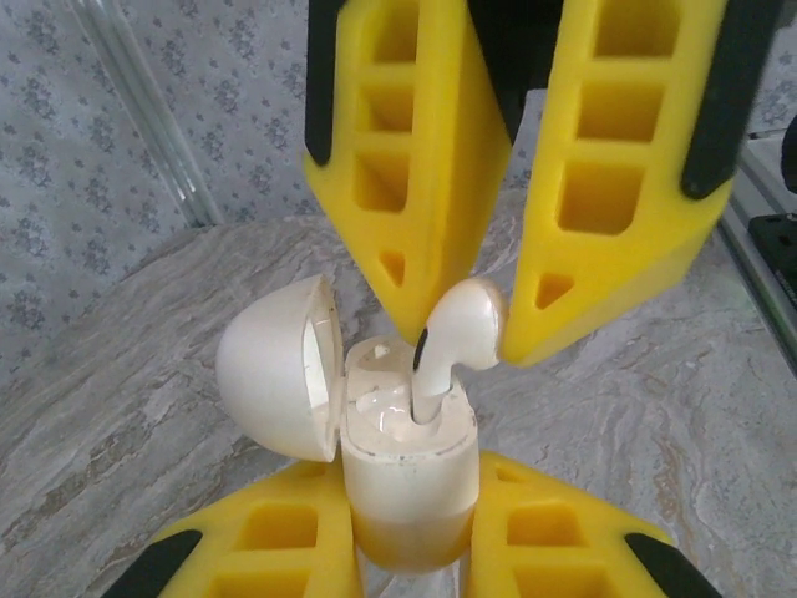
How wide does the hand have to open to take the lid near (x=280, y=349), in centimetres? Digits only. 1.8
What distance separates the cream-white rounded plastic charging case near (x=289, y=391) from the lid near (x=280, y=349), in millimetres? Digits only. 6
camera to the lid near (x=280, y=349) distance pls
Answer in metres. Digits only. 0.065
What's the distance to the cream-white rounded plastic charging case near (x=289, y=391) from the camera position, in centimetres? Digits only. 6.2
